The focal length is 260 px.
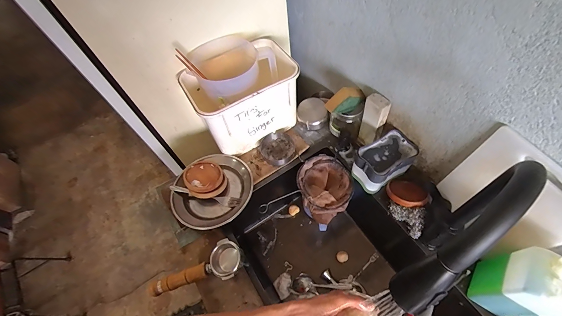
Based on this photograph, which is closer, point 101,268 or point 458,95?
point 458,95

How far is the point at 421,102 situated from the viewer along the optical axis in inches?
21.69

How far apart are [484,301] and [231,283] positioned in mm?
520

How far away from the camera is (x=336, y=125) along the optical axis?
2.481 ft

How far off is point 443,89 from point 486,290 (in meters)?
0.40

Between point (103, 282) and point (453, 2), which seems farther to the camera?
point (103, 282)

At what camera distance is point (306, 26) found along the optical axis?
0.80 metres

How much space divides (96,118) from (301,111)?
209.4 cm

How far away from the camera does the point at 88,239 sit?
1751 millimetres

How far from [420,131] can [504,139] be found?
180 millimetres

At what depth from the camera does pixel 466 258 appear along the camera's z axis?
281 mm

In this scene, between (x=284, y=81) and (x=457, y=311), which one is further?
(x=457, y=311)

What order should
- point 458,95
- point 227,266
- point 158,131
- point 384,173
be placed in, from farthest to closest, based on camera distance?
point 158,131, point 384,173, point 227,266, point 458,95

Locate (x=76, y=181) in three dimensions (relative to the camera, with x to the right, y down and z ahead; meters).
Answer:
(-1.523, 0.176, 2.026)

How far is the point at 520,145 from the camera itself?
420 millimetres

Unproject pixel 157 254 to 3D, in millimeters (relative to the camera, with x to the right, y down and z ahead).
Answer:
(-757, 589, 1659)

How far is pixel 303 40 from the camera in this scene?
2.794 ft

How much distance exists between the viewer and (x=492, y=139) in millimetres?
452

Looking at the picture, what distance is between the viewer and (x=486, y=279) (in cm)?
52.4

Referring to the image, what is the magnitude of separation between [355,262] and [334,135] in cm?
39.9

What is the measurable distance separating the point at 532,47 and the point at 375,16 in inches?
11.33

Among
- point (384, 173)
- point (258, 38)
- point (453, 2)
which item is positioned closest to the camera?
point (453, 2)

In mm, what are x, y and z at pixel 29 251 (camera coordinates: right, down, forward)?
(-1595, 596, 1749)
